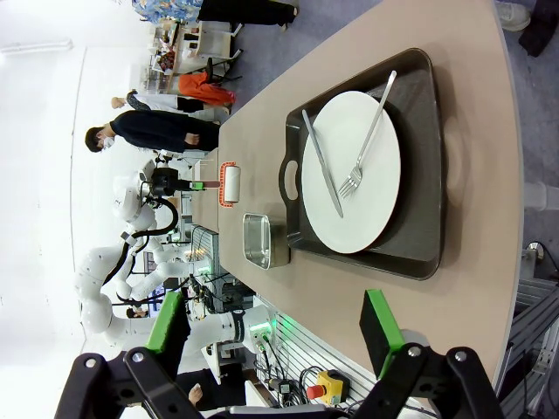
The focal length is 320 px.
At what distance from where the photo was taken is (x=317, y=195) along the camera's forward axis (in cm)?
58.3

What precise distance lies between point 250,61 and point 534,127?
333.7cm

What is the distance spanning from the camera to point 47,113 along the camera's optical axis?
3.519 m

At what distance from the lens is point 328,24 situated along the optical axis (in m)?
2.023

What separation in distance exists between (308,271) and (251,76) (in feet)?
11.202

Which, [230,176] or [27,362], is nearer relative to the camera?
[230,176]

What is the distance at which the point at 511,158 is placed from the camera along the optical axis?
0.865 feet

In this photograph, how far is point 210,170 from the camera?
7.296ft

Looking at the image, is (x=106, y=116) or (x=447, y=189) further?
(x=106, y=116)

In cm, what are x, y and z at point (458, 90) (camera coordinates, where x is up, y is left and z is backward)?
(14.9, -21.3, -31.6)

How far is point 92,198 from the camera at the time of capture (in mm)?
3949

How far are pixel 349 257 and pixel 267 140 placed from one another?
0.460 meters

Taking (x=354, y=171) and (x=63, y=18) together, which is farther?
(x=63, y=18)

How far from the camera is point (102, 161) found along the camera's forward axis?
3991 millimetres

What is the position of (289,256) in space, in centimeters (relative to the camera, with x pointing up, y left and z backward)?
(-9.4, -2.1, -72.1)

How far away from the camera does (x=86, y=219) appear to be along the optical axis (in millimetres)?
3912

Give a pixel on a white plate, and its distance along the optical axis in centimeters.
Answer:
(367,209), 45.7 centimeters

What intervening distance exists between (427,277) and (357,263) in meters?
0.142
